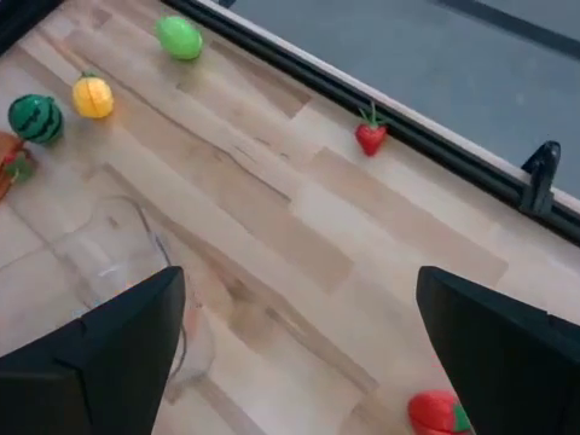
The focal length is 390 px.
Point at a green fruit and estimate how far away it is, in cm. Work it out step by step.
Pixel: (178, 35)
Endpoints: (165, 50), (192, 24)
Size in pixels = √((192 − 165)² + (50 − 24)²) = 37 px
Real size ≈ 4.7 cm
Depth = focal length × real size ÷ size in pixels = 390 × 4.7 ÷ 37 = 49.5 cm
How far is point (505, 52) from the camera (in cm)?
149.7
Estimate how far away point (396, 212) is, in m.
0.41
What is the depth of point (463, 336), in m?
0.09
